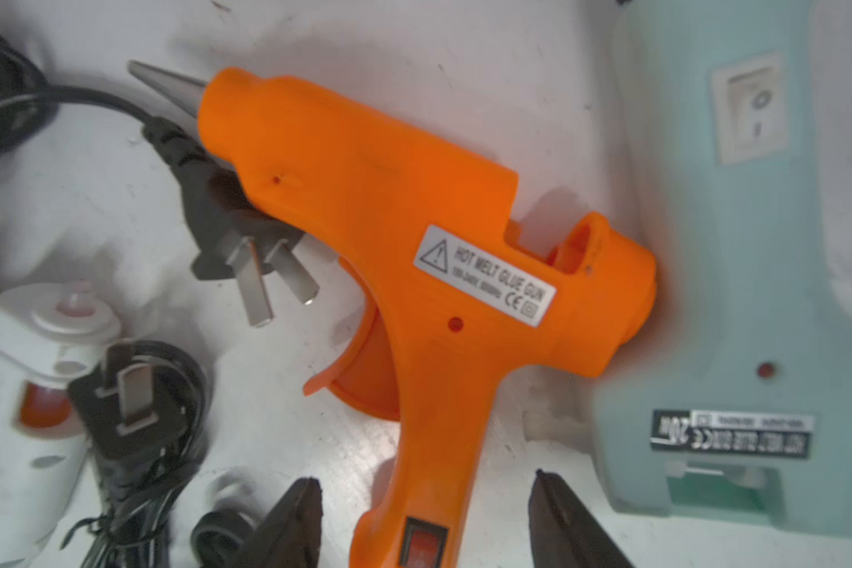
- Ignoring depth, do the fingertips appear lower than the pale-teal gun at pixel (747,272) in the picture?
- yes
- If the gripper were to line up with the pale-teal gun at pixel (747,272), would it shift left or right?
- right
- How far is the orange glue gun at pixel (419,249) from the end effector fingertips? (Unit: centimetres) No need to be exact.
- 6 centimetres
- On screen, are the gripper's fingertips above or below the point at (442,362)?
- below
